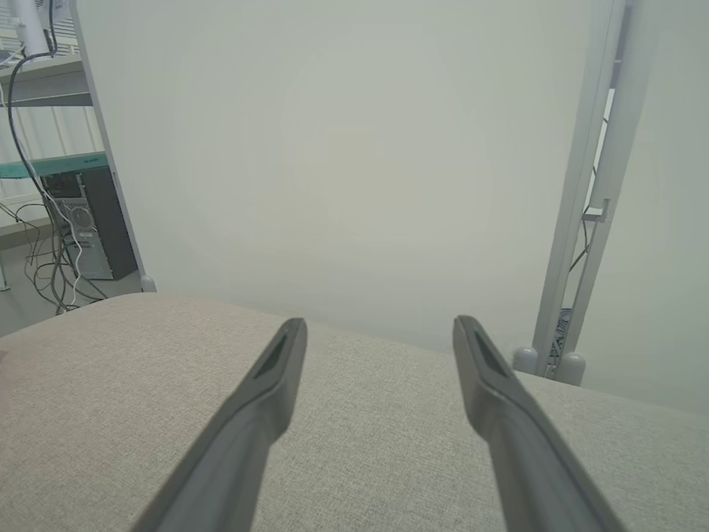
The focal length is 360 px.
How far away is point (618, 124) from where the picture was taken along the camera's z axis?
48.7 centimetres

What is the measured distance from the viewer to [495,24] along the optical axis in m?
0.511

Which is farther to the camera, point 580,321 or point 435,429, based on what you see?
point 580,321

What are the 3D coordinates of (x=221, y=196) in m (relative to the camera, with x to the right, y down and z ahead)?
(-0.289, -0.149, 0.821)

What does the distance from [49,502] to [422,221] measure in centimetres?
56.8

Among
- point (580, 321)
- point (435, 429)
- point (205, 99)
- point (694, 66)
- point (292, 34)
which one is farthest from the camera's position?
point (205, 99)

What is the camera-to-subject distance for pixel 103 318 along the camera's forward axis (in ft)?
1.679

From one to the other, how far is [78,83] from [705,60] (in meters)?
1.175

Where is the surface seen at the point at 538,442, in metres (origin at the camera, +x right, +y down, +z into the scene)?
(0.035, 0.033, 0.065)

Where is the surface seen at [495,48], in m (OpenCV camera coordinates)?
(0.198, -0.306, 0.519)

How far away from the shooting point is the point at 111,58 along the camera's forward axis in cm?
82.8

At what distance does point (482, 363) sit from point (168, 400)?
323mm

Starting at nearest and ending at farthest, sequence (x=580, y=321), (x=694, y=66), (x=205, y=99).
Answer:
(x=694, y=66)
(x=580, y=321)
(x=205, y=99)

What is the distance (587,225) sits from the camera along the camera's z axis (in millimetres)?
538

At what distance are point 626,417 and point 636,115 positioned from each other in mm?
403

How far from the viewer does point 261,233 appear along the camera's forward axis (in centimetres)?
80.2

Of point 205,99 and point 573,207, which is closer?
point 573,207

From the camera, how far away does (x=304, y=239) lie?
29.83 inches

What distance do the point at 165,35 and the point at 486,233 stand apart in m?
0.725

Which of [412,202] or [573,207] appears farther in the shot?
[412,202]

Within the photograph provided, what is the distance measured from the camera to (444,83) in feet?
1.841

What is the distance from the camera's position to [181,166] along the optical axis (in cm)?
84.4

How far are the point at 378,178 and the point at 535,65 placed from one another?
0.283 metres
